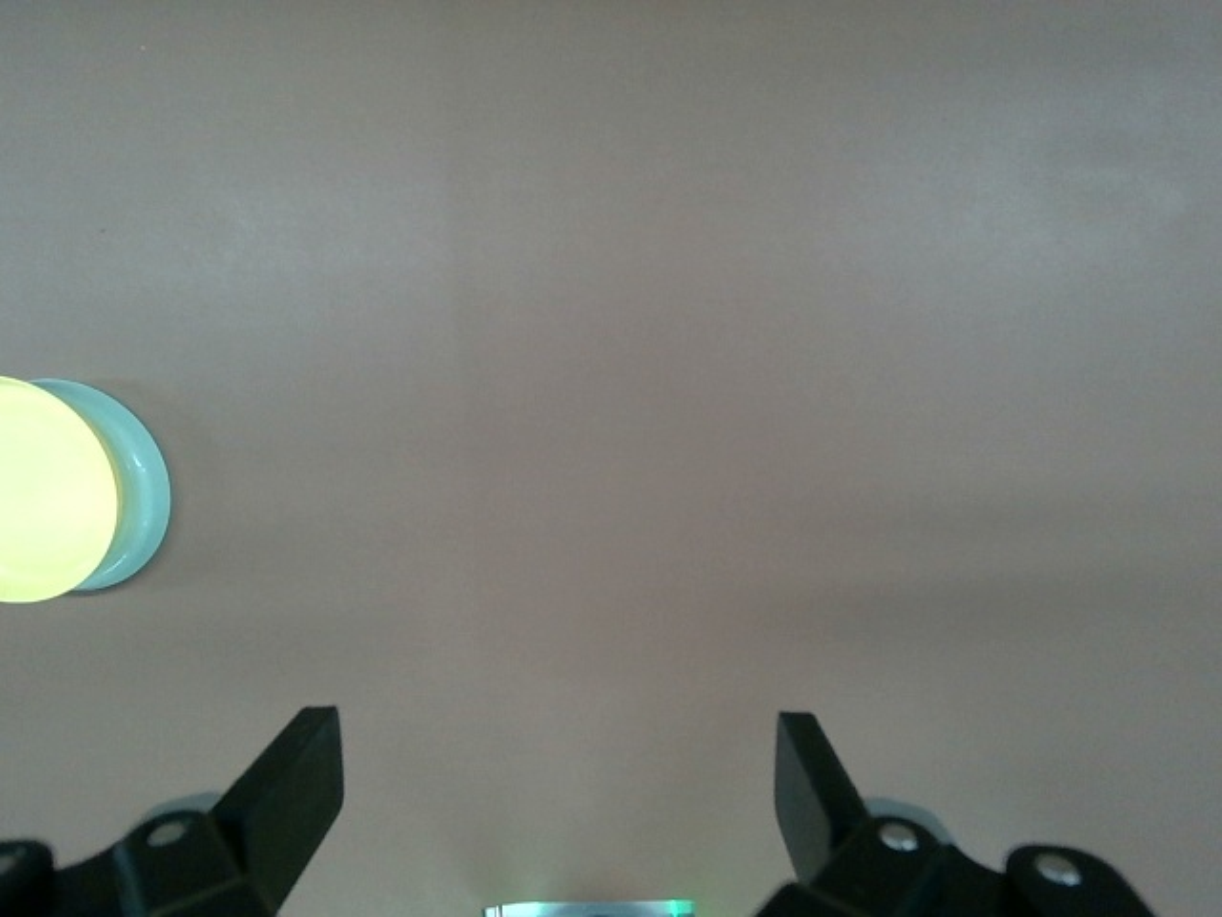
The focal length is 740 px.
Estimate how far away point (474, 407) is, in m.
0.604
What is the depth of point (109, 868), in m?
0.100
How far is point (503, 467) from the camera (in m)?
0.612
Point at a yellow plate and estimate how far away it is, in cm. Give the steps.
Location: (58, 476)
Endpoints: (59, 400), (59, 595)
Size in the image = 595 - 400 = 195 px
Actual size ~ 15.5 cm
Depth = focal length * actual size / size in the image = 740 * 15.5 / 195 = 58.8 cm
